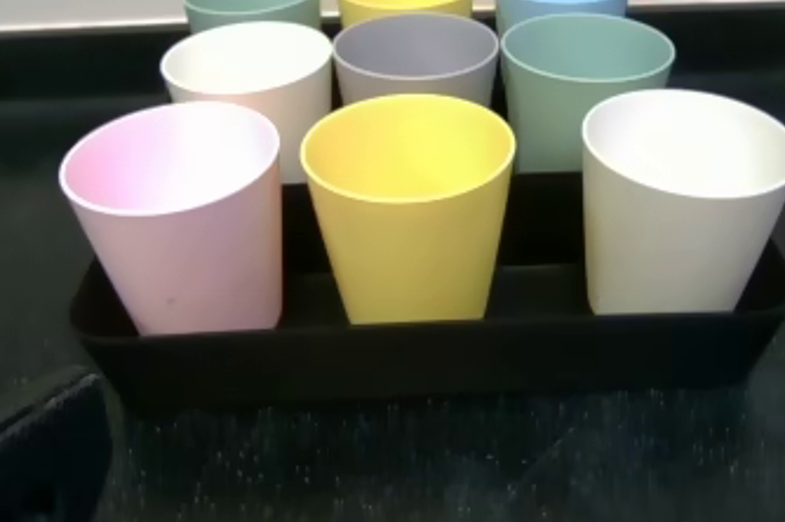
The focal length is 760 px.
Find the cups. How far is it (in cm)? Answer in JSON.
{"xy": [407, 205], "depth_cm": 23.8}
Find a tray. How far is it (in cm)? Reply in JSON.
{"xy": [435, 346], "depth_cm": 27.1}
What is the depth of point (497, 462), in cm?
26.6
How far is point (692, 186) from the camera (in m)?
0.297
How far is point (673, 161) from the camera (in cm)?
29.7
